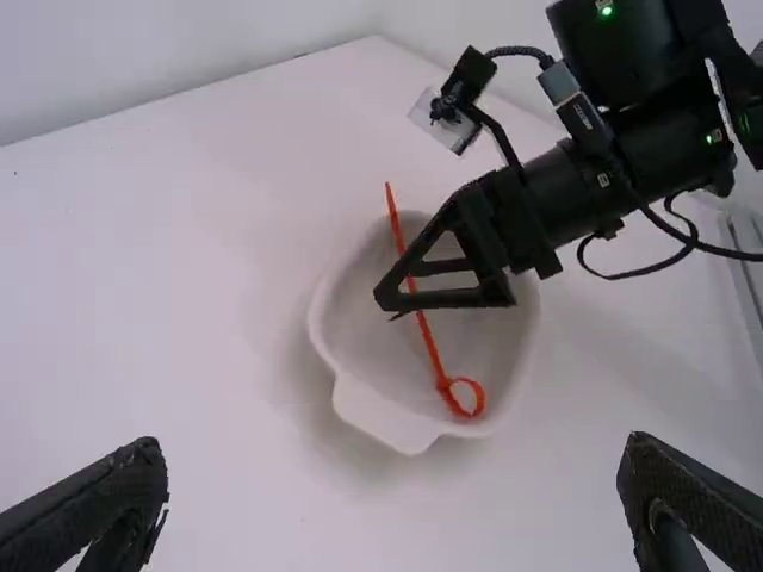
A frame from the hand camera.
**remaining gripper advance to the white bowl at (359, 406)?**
12.3 centimeters

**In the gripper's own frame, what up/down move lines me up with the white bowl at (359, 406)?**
9.0 centimeters down

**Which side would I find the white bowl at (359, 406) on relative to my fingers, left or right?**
left

